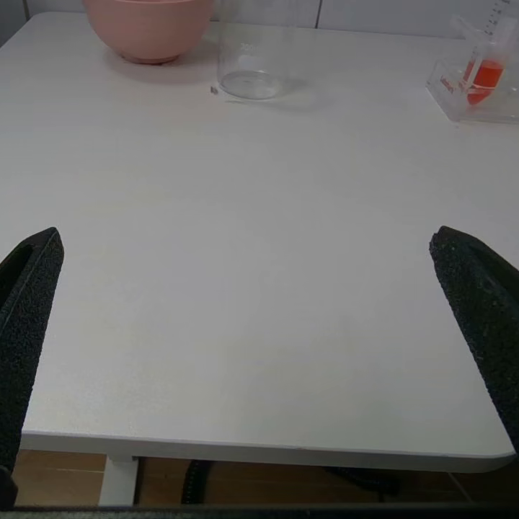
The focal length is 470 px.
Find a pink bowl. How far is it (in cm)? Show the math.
Location: (151, 29)
Edge pixels: (95, 32), (204, 32)
Size in pixels = 204 − 95 = 109 px
True size ≈ 11.5 cm
Depth = focal length × true size / size in pixels = 470 × 11.5 / 109 = 49.6 cm
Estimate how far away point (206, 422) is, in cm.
22.7
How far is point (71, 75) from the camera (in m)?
0.49
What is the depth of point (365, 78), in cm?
51.1
